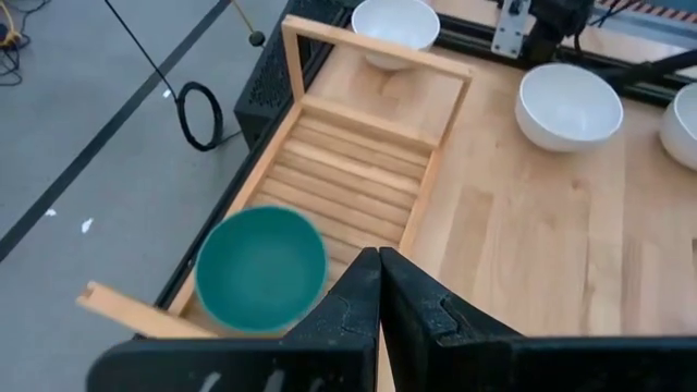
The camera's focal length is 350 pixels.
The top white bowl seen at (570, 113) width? The width of the top white bowl seen at (570, 113) is 0.157 m.
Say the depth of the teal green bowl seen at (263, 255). As far as I can tell, the teal green bowl seen at (263, 255) is 0.459 m from the camera.
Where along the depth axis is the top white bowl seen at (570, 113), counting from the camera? The distance from the camera to the top white bowl seen at (570, 113) is 0.571 m.
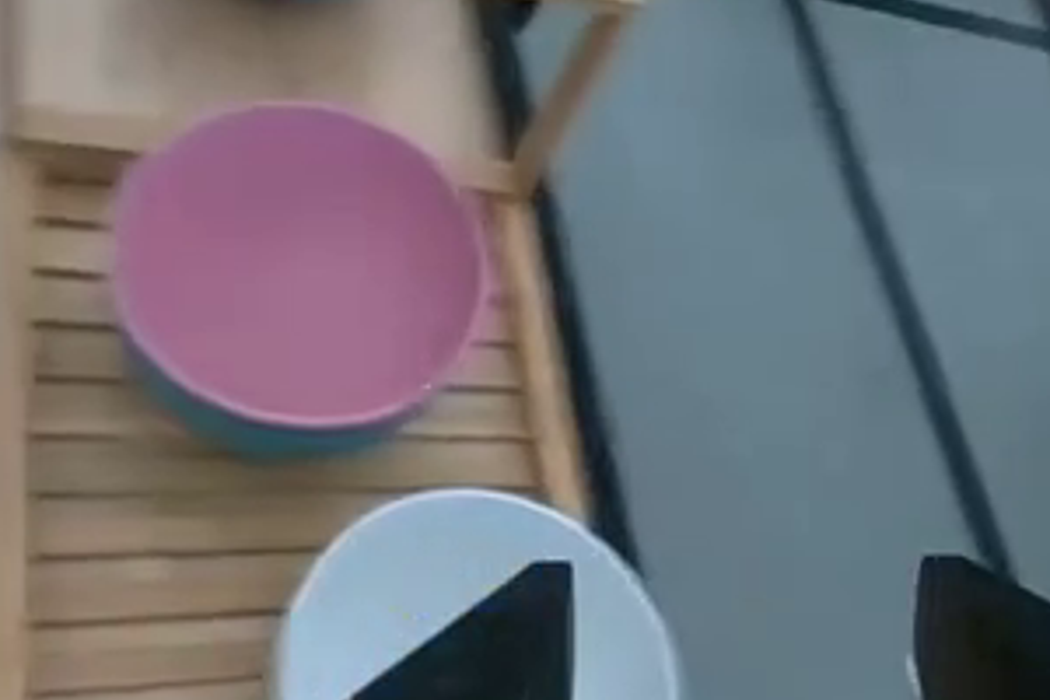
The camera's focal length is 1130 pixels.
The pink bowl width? The width of the pink bowl is 0.146 m.
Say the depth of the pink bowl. As far as I can tell, the pink bowl is 0.496 m from the camera.
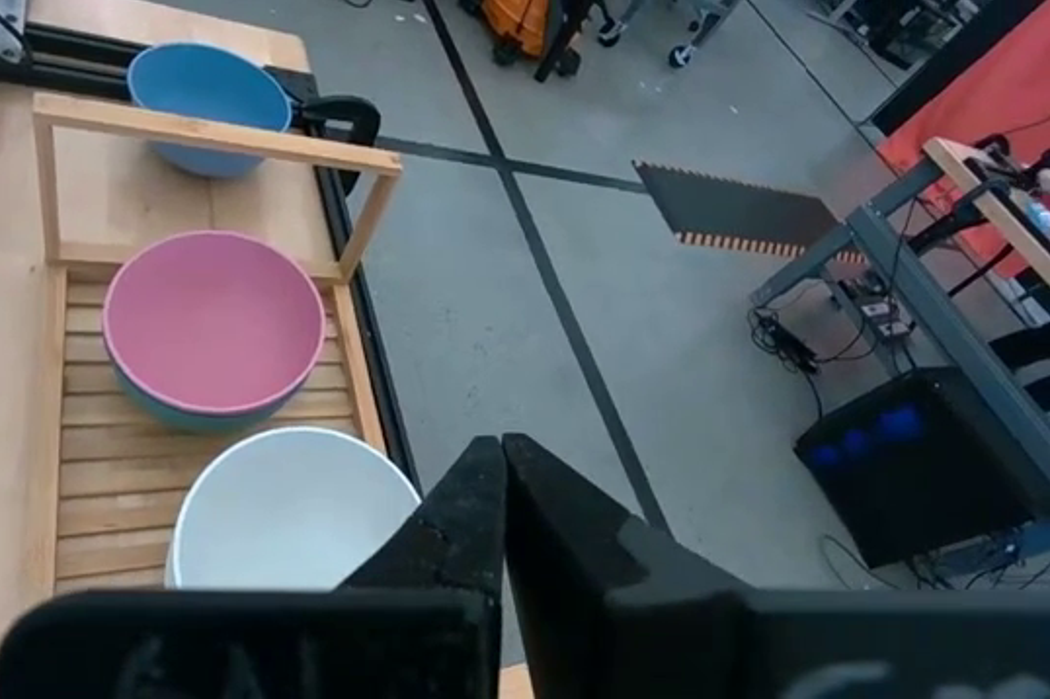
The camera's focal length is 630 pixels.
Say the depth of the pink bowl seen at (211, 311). As far as I can tell, the pink bowl seen at (211, 311) is 0.487 m from the camera.
